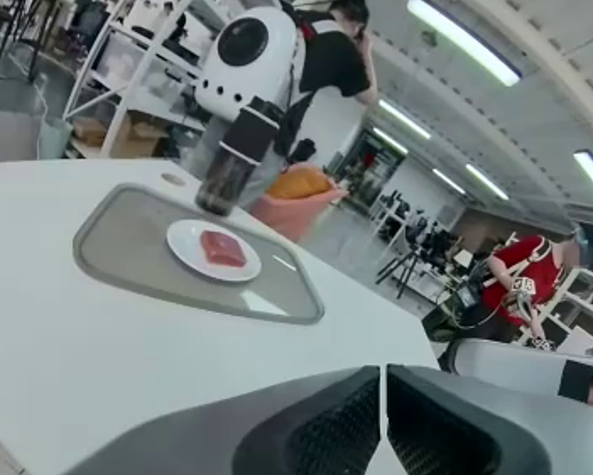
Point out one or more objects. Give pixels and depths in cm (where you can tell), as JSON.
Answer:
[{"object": "plate", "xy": [191, 247], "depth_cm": 40.6}, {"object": "tray", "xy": [117, 257]}]

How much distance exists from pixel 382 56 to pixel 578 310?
15.879 ft

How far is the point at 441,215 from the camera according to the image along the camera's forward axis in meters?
4.139

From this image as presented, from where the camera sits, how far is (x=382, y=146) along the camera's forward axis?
13.893 ft

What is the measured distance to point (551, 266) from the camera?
850mm

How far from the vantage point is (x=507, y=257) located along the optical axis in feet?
3.310

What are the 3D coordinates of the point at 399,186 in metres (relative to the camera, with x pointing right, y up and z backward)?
(1.801, 0.931, -4.272)

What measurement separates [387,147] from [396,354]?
4.424m

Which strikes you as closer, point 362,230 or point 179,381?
point 179,381

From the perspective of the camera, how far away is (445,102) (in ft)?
10.037

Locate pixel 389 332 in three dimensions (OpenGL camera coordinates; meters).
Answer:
(0.186, -0.203, -0.494)

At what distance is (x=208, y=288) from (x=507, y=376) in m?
0.344

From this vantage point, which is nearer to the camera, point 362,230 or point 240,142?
point 240,142

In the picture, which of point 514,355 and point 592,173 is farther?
point 592,173

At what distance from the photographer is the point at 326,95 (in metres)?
4.558

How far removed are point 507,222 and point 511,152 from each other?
1631 mm

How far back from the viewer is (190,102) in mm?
2173

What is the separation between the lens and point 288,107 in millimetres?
986
